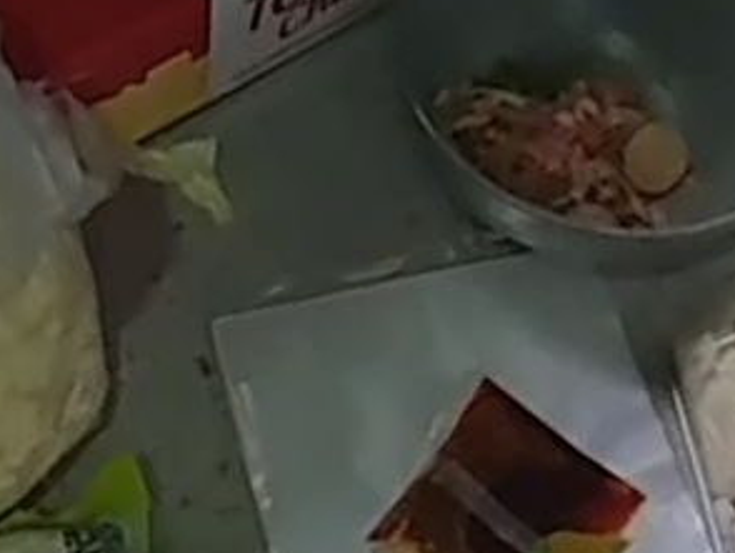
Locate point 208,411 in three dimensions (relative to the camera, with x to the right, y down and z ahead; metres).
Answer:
(-0.060, 0.051, 0.575)

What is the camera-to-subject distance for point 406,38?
629 millimetres

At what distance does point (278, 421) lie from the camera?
1.878 ft

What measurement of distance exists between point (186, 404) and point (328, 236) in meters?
0.091

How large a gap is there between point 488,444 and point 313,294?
0.095m

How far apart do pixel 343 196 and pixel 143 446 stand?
131 millimetres

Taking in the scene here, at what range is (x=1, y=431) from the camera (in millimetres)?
512

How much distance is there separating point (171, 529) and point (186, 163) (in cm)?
15.1

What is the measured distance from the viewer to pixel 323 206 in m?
0.617

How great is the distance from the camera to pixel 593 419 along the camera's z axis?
58.6 centimetres

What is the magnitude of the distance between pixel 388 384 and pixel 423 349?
2.0cm

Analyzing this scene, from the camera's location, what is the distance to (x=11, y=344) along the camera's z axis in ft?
1.690

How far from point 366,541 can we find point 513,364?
0.301ft

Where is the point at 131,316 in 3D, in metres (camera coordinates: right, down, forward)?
(-0.092, 0.016, 0.593)

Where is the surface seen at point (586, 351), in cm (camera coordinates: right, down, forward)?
(8.3, 2.8, 59.4)

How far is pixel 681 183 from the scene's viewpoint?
2.016 feet

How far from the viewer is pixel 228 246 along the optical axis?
2.001 feet

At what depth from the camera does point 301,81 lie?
0.631 meters
